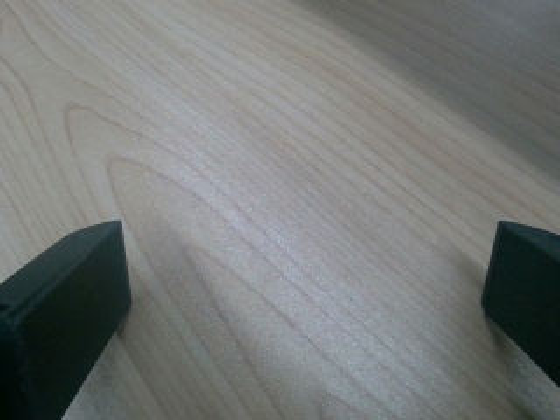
- how far is it the spot at (226, 347) to the spot at (177, 109)
Use inches. Round it. Don't use digits.
- Four inches.
- How much distance separates the camera from the spot at (300, 398)? Use inches. Round it. Don't use digits.
- Five inches.
- Next, the distance between the spot at (240, 49) and the spot at (300, 398). Use inches. Round it. Don't use digits.
- Six inches.
